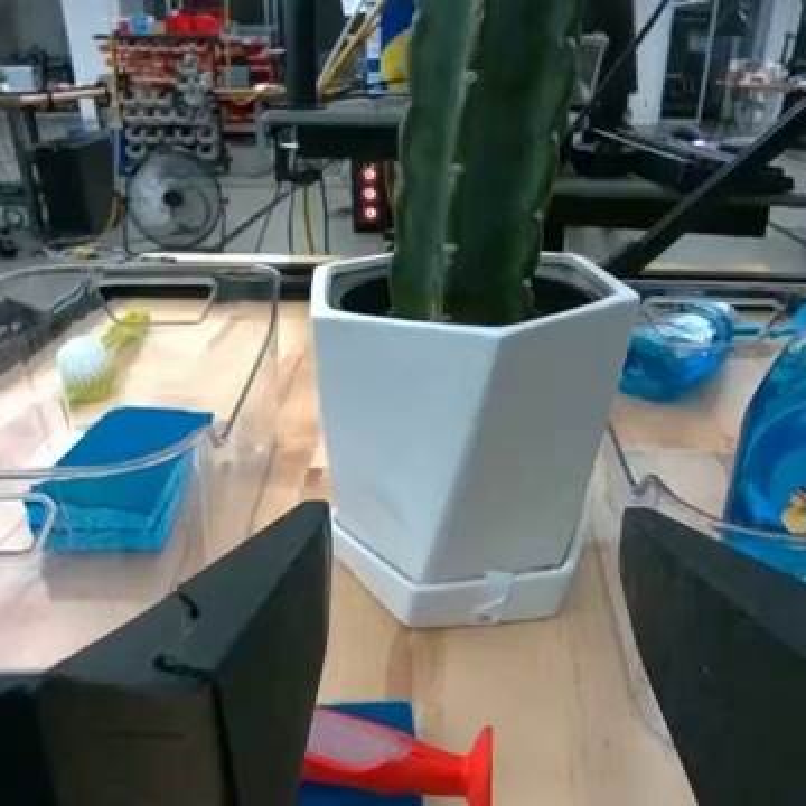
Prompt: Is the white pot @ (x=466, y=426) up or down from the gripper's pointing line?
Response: Down

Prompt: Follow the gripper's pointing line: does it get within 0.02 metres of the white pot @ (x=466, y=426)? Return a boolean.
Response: False

